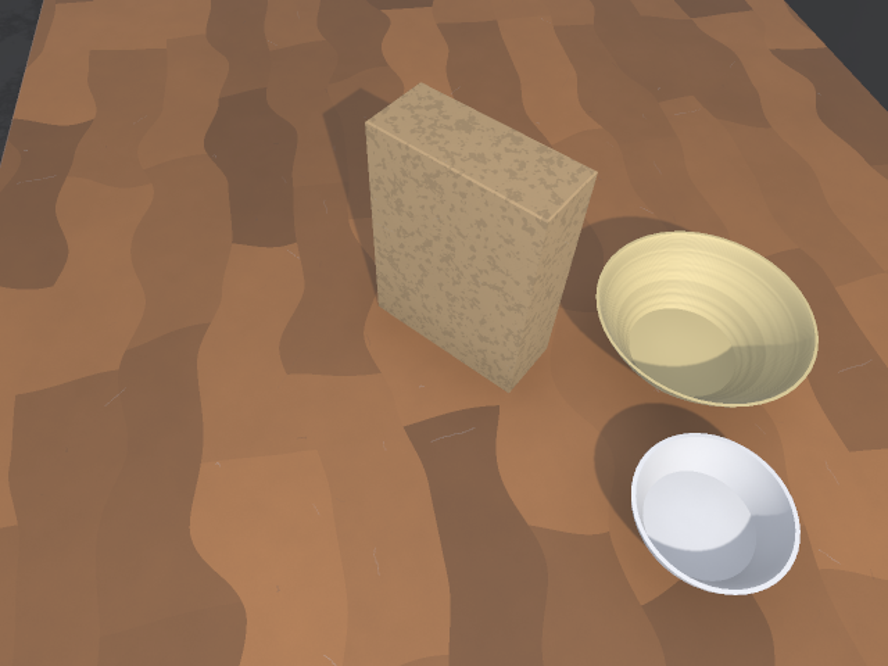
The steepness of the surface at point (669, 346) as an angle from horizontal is 0 deg.
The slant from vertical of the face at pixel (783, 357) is 34 deg.
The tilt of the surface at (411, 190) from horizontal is 90 deg.
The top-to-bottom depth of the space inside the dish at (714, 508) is 0.8 in.
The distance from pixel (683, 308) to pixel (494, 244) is 6.9 in.
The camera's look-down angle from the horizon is 55 deg.
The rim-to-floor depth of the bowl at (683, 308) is 1.6 in.
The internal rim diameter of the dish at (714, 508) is 3.0 in.
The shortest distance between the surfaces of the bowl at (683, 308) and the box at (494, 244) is 0.8 in.
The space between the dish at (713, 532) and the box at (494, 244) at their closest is 3.1 in.
